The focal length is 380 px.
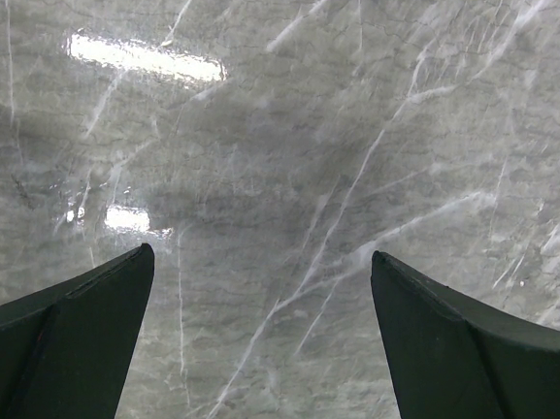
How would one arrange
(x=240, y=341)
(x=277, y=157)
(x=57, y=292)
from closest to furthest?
(x=57, y=292), (x=277, y=157), (x=240, y=341)

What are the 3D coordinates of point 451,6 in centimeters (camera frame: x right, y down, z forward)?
(9.3, -11.0, 20.6)

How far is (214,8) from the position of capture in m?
0.19

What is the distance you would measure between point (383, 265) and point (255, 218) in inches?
3.94

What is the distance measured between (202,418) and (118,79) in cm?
21.5

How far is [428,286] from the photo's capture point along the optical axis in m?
0.10

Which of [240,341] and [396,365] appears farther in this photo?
[240,341]

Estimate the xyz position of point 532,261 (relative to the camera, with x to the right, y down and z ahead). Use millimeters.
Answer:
(173, 36, 259)

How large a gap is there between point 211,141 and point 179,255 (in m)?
0.07

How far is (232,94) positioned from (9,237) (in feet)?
0.46

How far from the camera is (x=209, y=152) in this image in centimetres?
20.5

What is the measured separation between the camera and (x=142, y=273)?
13.7cm

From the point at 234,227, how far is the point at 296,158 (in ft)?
0.17

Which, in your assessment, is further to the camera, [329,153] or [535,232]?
[535,232]

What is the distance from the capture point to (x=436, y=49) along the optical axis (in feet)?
0.69

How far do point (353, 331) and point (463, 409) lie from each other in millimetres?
180

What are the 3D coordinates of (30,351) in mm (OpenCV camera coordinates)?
(-51, 29, 76)

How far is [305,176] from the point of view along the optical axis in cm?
21.7

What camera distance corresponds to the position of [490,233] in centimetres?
24.7

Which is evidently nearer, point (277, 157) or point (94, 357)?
point (94, 357)

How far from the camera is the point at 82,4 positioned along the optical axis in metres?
0.18

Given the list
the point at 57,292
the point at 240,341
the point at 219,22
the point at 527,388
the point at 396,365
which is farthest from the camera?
the point at 240,341

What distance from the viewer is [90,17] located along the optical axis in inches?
7.06
